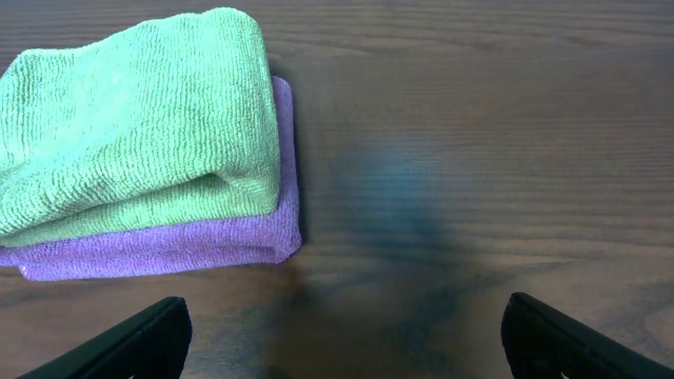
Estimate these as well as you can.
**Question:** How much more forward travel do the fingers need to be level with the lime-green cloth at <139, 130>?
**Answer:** 6.1 centimetres

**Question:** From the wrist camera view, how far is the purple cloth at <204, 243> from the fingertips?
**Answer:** 9.9 centimetres

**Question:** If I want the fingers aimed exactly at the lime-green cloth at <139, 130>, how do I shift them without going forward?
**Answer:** left 7.9 centimetres; up 3.4 centimetres

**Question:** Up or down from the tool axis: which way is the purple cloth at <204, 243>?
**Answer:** down

